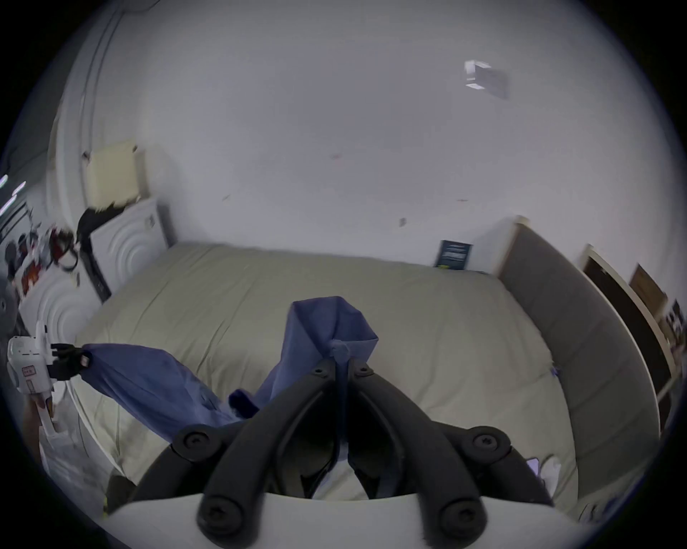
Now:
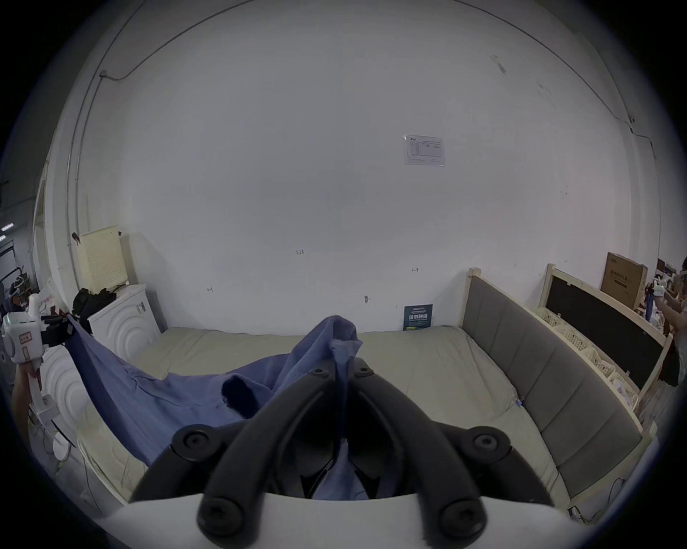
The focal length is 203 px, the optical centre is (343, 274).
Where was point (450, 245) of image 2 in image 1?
[501, 184]
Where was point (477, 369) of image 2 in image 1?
[514, 325]
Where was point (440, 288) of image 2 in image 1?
[482, 229]
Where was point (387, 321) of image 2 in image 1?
[419, 252]
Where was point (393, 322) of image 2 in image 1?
[425, 256]
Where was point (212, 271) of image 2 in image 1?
[230, 178]
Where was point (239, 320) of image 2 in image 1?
[254, 233]
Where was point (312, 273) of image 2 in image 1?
[345, 183]
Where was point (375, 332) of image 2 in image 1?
[403, 264]
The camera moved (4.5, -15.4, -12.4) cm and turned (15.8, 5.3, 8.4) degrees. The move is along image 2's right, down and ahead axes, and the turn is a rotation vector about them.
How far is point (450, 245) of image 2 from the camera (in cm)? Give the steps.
Match in image 1: (501, 184)
Lens distortion: too large to triangulate
Depth ~ 103.0 cm
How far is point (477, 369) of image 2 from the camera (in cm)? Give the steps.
Match in image 1: (514, 325)
Lens distortion: too large to triangulate
Depth ~ 69.8 cm
